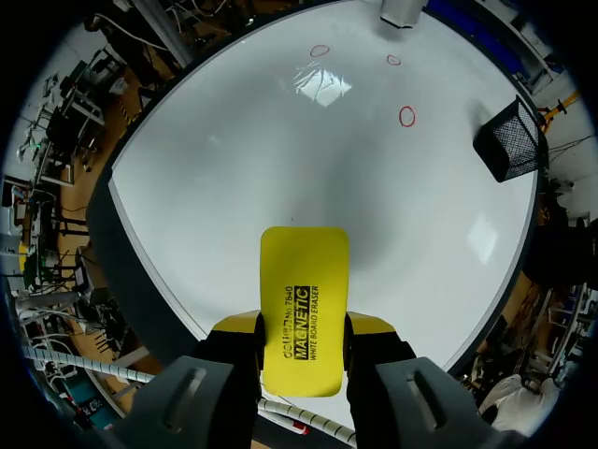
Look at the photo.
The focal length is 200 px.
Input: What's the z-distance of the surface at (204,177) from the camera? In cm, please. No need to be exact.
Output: The depth is 19 cm.
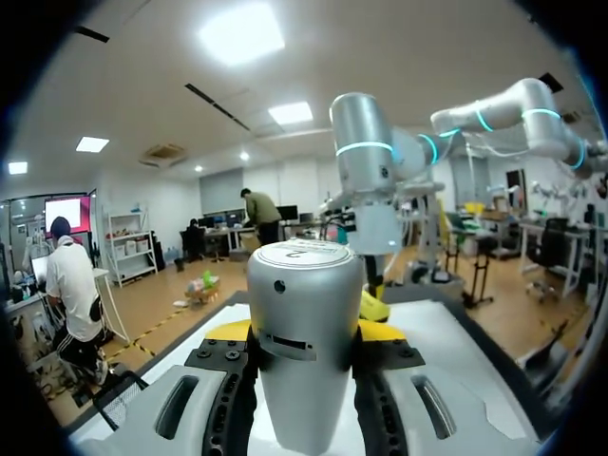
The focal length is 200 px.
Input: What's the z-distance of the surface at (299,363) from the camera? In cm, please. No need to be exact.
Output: The depth is 7 cm.
